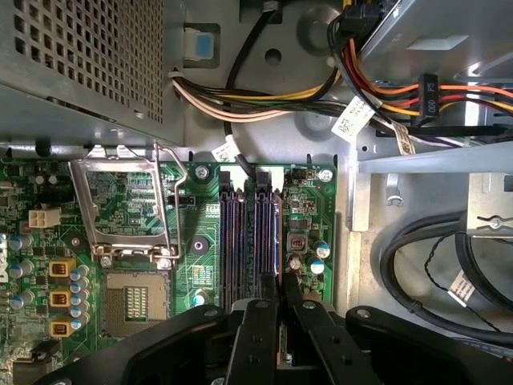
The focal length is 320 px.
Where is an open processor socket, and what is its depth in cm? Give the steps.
Position in the image: (132, 299)
Endpoints: (102, 303), (168, 303)
Size in the image = 168 - 102 = 66 px
Real size ≈ 4.1 cm
Depth = focal length · real size / size in the image = 320 · 4.1 / 66 = 19.9 cm
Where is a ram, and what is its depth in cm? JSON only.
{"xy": [278, 240], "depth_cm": 17.6}
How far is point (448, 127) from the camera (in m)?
0.17
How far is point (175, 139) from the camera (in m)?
0.18
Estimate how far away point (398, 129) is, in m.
0.15
